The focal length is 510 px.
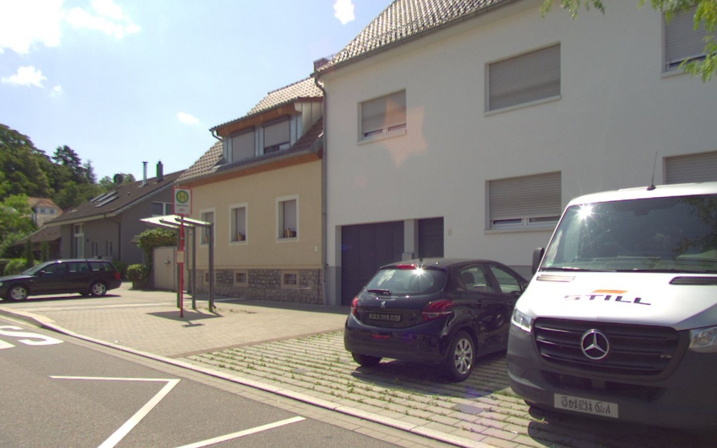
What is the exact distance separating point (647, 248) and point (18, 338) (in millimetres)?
9461

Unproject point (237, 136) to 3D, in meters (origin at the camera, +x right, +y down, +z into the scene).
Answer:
(-4.86, -3.42, 21.18)

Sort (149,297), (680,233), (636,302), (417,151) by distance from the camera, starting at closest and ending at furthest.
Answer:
(636,302)
(680,233)
(417,151)
(149,297)

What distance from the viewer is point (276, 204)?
61.0 feet

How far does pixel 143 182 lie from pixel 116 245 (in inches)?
190

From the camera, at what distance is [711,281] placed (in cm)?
359

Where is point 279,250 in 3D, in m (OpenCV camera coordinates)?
(-2.79, 0.93, 18.34)

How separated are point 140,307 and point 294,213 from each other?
6515mm

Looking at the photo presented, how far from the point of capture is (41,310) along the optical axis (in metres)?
12.4

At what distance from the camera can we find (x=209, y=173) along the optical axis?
21.8 meters

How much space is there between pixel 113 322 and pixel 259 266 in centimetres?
870

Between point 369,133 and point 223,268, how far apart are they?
9.05 meters

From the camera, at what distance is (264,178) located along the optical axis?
753 inches

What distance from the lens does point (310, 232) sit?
1716cm

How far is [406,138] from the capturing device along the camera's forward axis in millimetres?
14560

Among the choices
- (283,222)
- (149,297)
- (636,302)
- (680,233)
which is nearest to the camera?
(636,302)

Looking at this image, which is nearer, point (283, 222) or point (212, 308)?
point (212, 308)

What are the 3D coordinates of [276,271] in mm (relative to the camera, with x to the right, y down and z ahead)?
(-2927, 1644, 18545)

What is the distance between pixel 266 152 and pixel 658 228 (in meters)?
14.7

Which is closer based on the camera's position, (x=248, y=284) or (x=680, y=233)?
(x=680, y=233)

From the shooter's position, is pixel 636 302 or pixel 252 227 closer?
pixel 636 302

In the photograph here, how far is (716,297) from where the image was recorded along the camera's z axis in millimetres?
3494

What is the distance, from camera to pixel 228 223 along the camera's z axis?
20.8m
